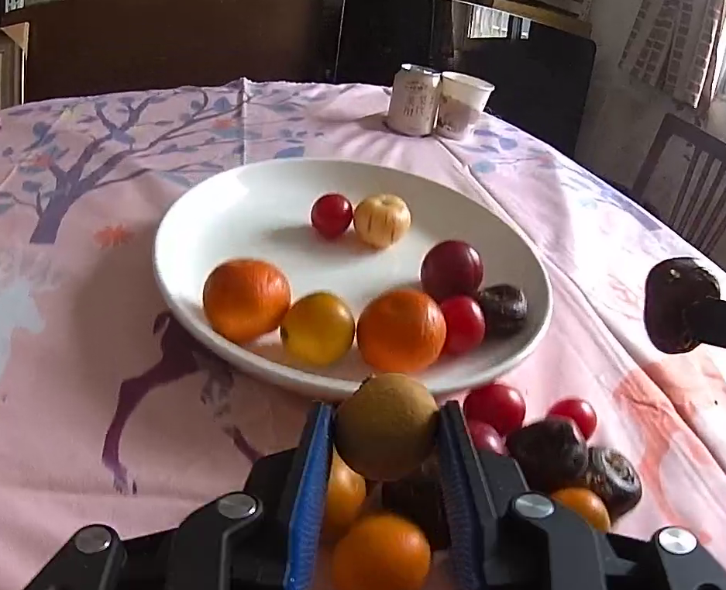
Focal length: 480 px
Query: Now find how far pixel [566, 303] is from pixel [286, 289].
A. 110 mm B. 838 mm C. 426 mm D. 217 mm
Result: D. 217 mm
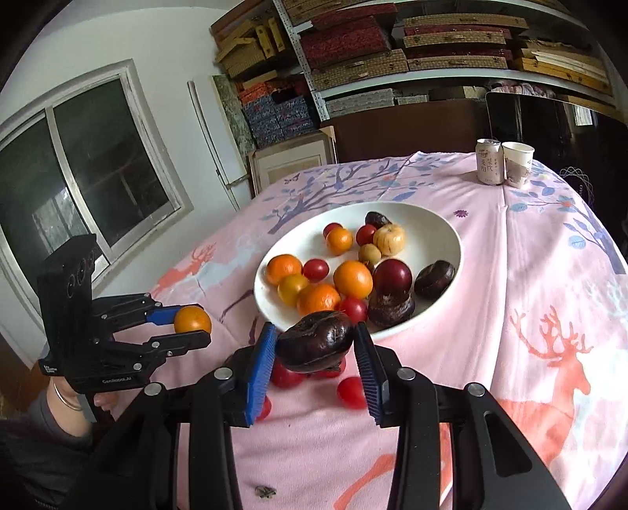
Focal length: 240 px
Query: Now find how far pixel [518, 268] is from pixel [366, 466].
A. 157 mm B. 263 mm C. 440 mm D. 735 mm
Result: B. 263 mm
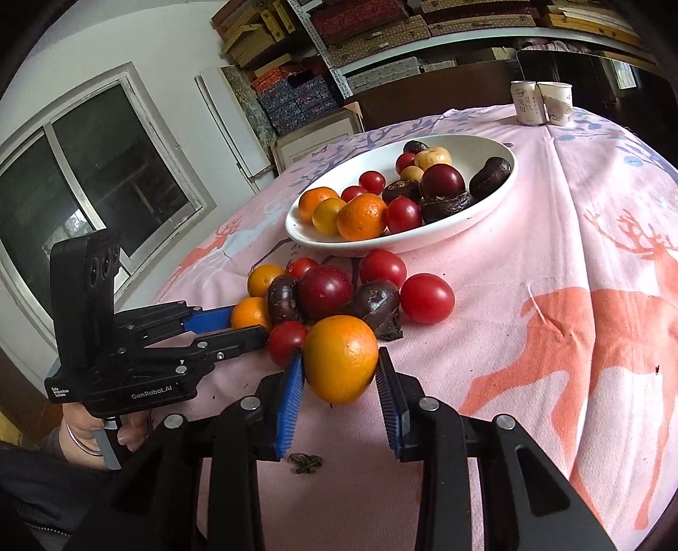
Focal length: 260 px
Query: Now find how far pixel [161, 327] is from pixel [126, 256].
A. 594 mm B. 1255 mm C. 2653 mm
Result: B. 1255 mm
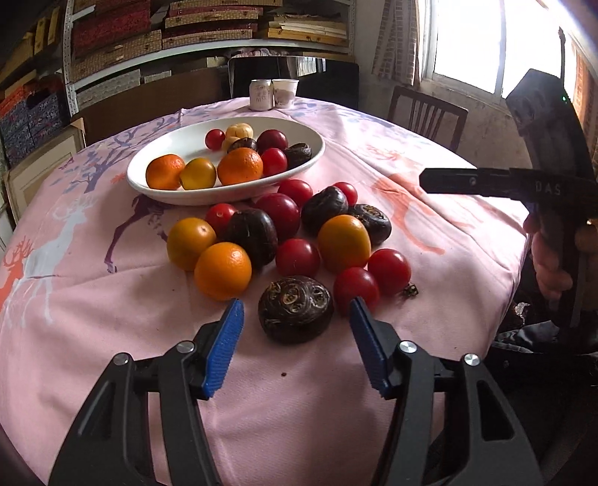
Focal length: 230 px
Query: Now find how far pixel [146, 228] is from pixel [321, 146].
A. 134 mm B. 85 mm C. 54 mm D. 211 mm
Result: D. 211 mm
